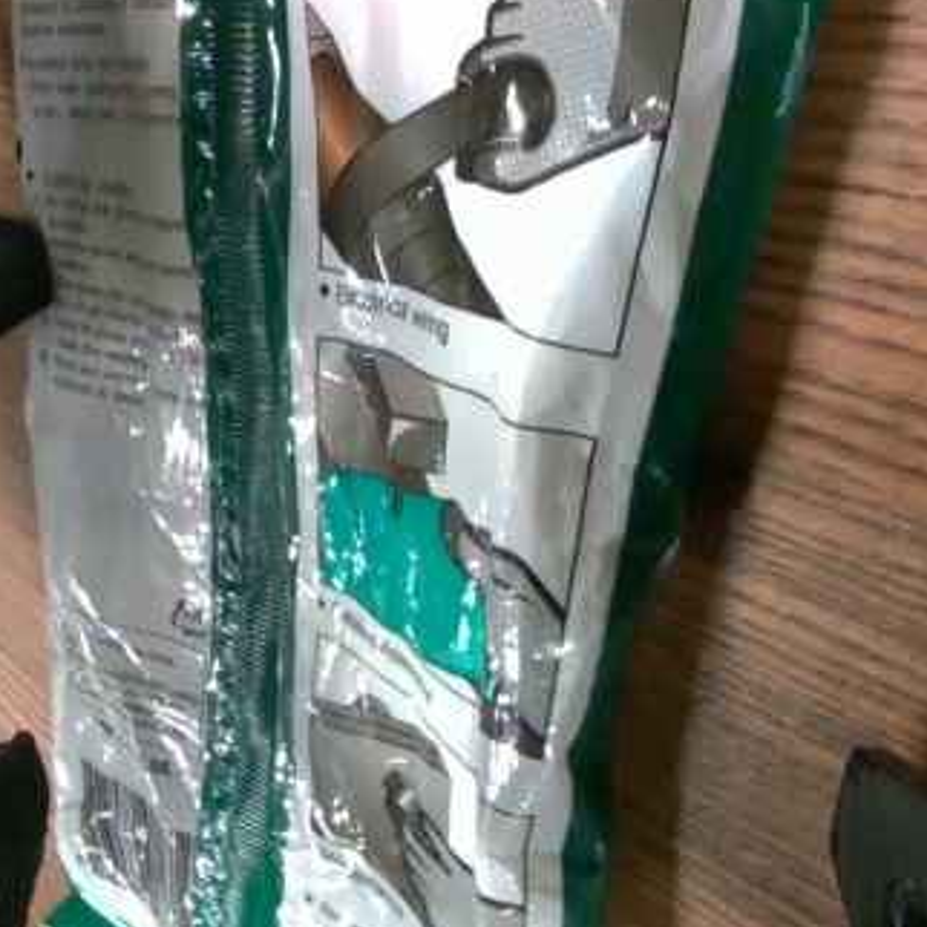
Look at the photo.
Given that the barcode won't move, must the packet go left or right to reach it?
left
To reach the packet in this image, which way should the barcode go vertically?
up
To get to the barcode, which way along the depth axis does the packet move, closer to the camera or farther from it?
farther
